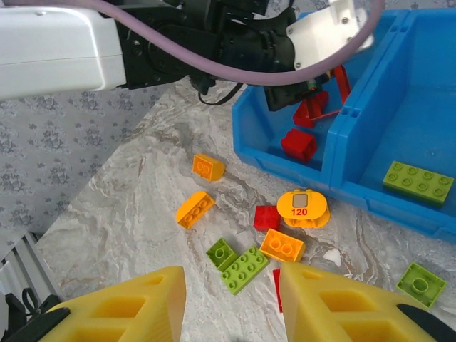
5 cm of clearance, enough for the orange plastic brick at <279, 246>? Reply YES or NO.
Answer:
YES
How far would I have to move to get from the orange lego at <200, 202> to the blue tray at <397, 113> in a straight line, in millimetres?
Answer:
318 mm
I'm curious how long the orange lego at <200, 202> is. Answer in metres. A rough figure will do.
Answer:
0.06 m
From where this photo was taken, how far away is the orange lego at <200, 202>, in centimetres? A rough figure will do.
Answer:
43 cm
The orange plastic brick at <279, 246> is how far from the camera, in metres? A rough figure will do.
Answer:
0.35 m
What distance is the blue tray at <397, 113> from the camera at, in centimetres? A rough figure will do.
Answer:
40 cm
